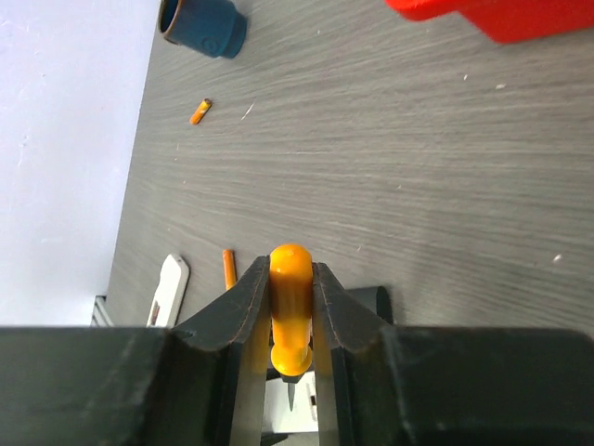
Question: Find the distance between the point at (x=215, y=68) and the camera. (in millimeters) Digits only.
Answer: 458

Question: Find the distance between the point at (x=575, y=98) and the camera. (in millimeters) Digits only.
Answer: 160

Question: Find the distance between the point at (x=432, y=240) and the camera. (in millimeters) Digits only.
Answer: 204

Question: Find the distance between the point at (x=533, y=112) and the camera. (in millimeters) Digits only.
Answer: 172

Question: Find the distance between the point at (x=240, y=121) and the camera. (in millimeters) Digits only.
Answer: 390

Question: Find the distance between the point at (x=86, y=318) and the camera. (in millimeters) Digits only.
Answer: 776

